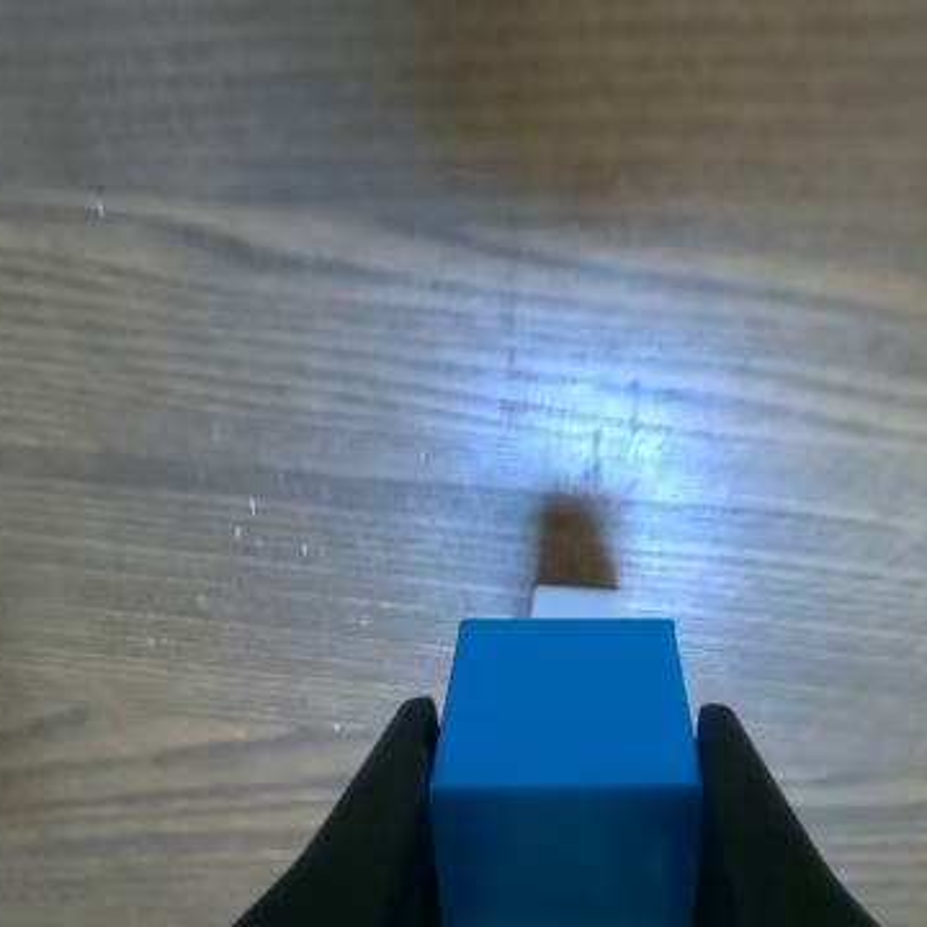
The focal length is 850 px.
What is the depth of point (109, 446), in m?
0.243
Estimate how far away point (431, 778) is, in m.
0.077
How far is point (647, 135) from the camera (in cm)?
21.4
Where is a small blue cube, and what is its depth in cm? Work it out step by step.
Location: (565, 776)
Endpoints: (433, 772), (699, 772)
Size in pixels = 699 - 433 = 266 px
Actual size: about 2.5 cm
Depth = focal length * actual size / size in pixels = 850 * 2.5 / 266 = 8.0 cm
